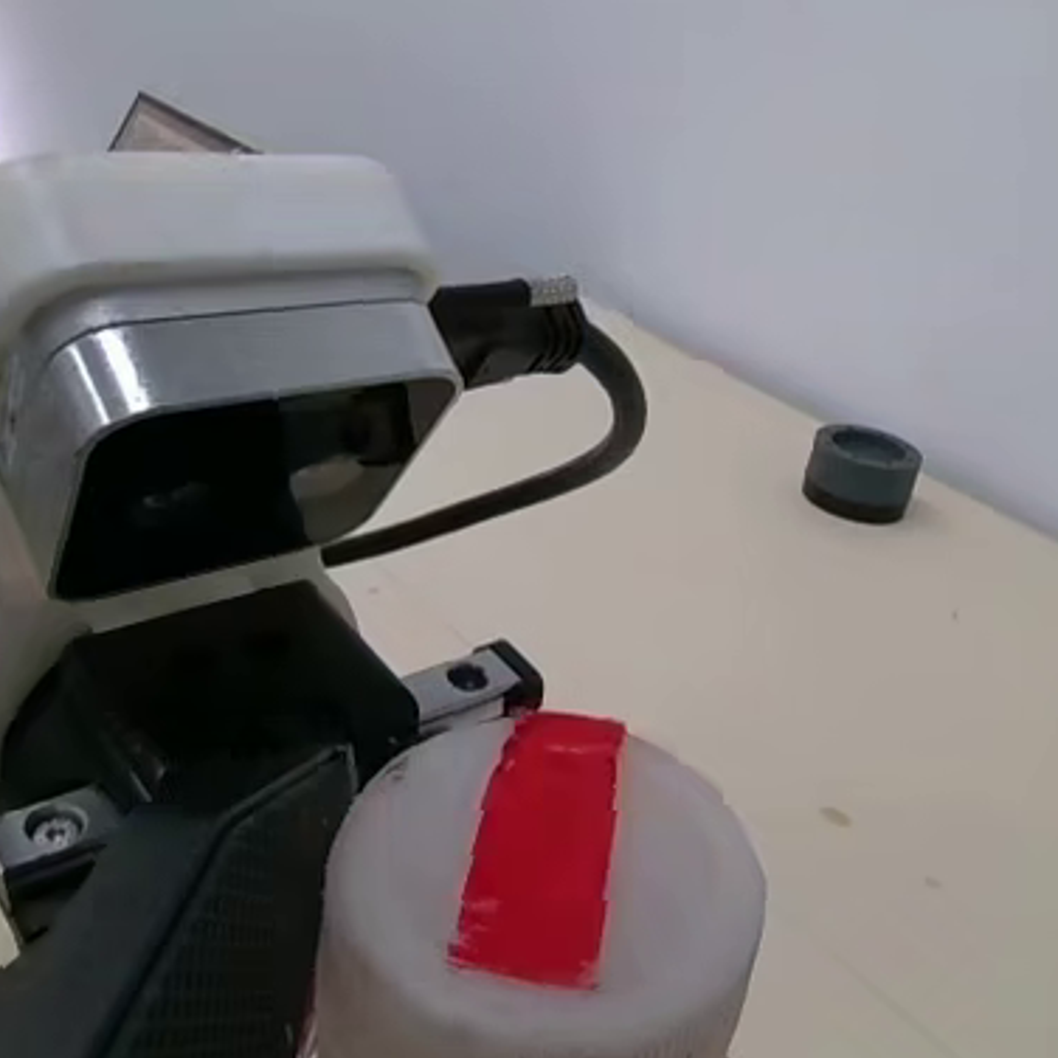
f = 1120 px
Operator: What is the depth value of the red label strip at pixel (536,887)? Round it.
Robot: 9 centimetres
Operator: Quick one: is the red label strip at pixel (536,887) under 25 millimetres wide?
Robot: Yep
